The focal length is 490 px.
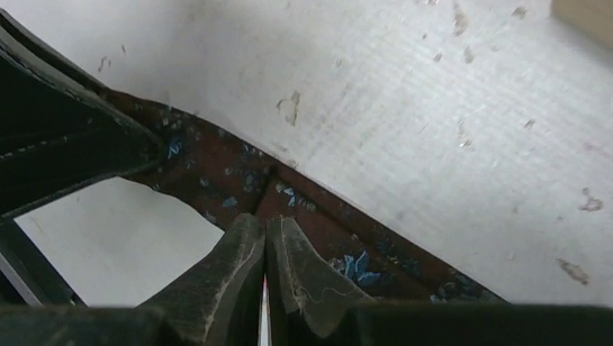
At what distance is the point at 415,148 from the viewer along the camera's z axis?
19.2 centimetres

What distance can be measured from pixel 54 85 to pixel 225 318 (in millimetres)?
121

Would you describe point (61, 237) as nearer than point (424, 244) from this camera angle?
No

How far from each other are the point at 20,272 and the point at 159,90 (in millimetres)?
146

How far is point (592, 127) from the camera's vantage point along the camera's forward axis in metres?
0.171

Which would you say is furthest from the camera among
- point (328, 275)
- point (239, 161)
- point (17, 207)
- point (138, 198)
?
point (138, 198)

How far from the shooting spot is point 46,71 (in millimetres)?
157

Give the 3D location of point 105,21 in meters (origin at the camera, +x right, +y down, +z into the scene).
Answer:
(-0.109, -0.082, 0.256)

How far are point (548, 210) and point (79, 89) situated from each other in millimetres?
171

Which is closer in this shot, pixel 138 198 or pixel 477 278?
pixel 477 278

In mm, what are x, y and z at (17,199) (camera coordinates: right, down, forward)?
(-104, 10, 169)

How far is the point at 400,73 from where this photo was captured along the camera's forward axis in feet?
0.641

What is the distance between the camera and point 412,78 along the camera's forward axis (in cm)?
19.4

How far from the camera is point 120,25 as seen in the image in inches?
9.92

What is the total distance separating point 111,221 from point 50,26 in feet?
0.405

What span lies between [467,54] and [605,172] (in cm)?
6.2

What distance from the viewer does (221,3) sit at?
22.9 cm

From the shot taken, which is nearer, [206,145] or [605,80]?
[605,80]

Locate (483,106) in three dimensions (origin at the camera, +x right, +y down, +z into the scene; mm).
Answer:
(65, -25, 184)

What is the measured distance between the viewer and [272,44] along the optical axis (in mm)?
217

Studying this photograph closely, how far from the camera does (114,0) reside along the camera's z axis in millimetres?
255

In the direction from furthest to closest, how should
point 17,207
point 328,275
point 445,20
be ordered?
point 445,20 > point 17,207 > point 328,275
